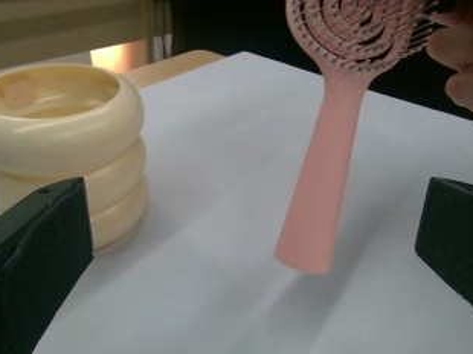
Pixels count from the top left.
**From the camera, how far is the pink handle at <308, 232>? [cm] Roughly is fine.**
Approximately 17 cm.

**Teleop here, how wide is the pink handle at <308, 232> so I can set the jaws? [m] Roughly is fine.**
roughly 0.02 m

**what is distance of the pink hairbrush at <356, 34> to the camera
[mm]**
159 mm from the camera.

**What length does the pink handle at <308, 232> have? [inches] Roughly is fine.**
It measures roughly 4 in.

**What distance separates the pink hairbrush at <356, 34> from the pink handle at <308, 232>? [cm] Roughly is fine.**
About 10 cm, straight-line.

